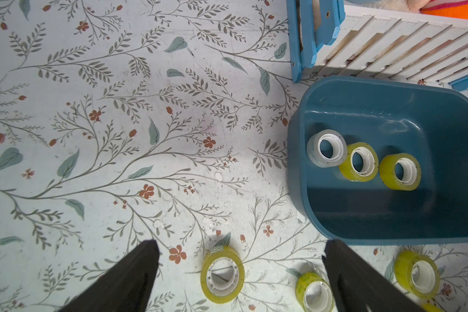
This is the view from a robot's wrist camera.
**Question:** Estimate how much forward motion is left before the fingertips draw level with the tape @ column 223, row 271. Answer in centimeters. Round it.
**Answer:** about 7 cm

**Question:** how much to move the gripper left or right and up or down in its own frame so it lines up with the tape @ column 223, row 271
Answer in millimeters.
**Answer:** left: 27 mm, then down: 133 mm

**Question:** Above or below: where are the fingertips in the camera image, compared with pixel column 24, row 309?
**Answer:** above

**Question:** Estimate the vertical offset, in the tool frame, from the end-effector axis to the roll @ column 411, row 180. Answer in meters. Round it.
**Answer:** down: 0.07 m

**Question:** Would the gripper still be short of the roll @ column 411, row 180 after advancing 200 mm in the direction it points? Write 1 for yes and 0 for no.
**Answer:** 0

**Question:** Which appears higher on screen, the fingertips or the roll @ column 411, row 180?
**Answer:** the roll @ column 411, row 180

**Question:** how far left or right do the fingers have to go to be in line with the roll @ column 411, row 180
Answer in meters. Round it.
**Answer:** right: 0.23 m

